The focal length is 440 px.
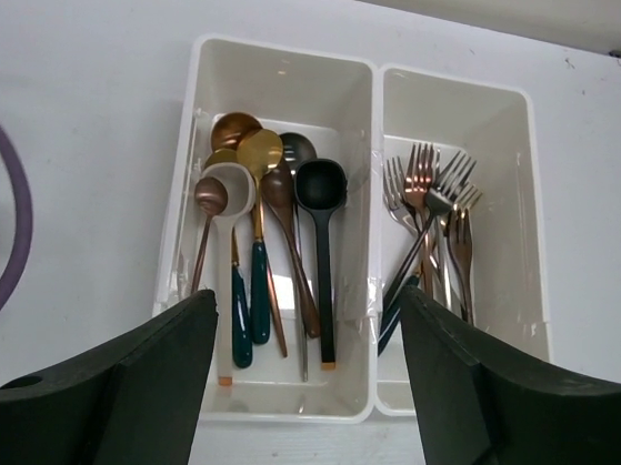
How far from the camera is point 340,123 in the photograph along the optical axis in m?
0.409

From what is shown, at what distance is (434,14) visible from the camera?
0.507 metres

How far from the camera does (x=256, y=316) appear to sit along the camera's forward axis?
13.82 inches

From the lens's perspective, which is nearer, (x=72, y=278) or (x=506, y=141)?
(x=72, y=278)

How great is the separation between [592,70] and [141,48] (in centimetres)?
51.8

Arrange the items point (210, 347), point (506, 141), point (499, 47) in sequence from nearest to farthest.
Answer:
1. point (210, 347)
2. point (506, 141)
3. point (499, 47)

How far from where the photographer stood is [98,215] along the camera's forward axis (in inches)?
14.47

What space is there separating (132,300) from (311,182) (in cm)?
17.5

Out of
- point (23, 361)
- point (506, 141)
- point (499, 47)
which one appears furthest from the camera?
point (499, 47)

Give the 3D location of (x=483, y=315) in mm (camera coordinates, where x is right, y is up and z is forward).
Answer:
(159, -76, 395)

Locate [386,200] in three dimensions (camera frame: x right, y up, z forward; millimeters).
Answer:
(72, 31, 418)

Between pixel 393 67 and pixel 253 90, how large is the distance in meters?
0.118

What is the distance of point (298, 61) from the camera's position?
0.343m

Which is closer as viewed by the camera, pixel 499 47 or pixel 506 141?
pixel 506 141

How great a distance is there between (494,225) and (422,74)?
0.149m

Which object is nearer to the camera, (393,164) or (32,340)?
(32,340)

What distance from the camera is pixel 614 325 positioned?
437mm

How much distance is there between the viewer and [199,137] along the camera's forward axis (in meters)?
0.340

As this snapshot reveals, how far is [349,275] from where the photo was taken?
0.342 metres

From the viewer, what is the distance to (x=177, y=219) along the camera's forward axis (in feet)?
0.941

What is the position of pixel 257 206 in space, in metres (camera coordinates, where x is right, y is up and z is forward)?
(-0.044, 0.021, 0.367)

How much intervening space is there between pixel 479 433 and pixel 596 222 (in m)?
0.488

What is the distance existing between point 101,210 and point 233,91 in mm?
149
